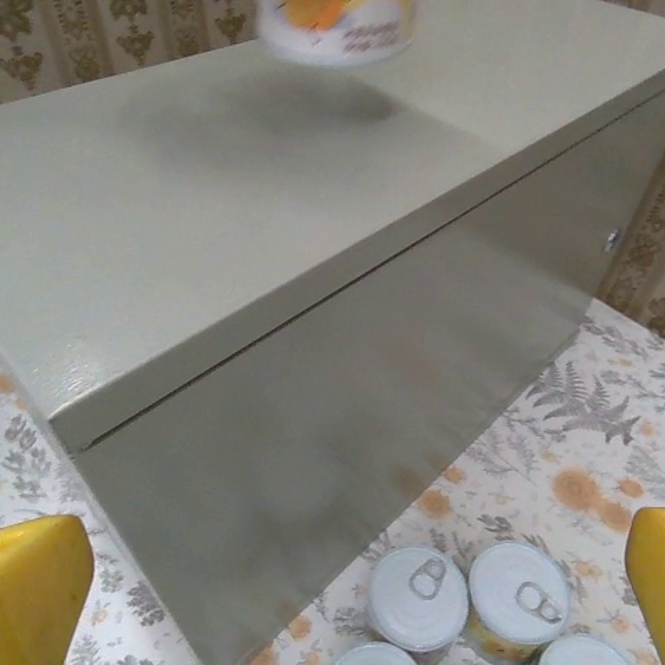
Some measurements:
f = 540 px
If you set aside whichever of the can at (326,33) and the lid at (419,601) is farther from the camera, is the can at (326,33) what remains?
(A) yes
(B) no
A
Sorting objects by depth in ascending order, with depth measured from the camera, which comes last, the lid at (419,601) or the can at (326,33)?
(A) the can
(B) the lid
B
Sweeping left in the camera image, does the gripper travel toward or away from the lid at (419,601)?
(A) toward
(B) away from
B
